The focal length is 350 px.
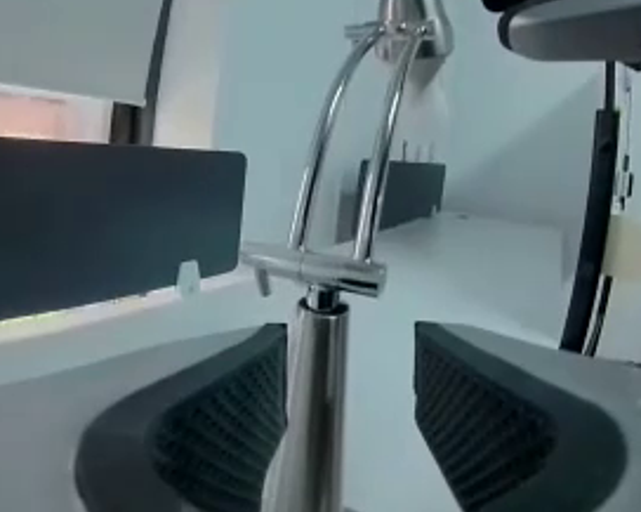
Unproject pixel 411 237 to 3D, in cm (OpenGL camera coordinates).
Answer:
(30.1, 5.6, -117.2)

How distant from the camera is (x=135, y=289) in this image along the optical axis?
0.567m

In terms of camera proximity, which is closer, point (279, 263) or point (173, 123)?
point (279, 263)

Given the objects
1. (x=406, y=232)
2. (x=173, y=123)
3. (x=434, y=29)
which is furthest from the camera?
(x=406, y=232)

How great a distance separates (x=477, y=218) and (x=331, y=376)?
1.668m

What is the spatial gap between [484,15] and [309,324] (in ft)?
6.154

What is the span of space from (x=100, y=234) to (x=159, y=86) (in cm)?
45.9

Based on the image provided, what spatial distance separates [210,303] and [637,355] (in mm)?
1934

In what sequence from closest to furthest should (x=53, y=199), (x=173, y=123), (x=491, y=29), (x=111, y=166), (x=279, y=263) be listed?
(x=279, y=263) → (x=53, y=199) → (x=111, y=166) → (x=173, y=123) → (x=491, y=29)

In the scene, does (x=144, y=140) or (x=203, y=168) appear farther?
(x=144, y=140)

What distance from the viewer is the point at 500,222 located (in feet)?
5.080

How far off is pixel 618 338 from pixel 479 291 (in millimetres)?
1323

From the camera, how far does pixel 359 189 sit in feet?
3.386

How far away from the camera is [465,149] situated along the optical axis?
158.7 cm

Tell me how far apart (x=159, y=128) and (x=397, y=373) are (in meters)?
0.724

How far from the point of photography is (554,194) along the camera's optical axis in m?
1.447

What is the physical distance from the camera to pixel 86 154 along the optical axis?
438mm

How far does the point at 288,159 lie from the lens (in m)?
0.901

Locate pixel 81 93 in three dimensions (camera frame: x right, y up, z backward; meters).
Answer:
(-0.511, 0.305, -0.627)

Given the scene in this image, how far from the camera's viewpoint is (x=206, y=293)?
0.664 m

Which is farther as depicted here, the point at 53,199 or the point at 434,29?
the point at 53,199

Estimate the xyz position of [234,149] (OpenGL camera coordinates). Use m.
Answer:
(-0.191, 0.222, -0.743)

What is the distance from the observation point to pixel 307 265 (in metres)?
0.139
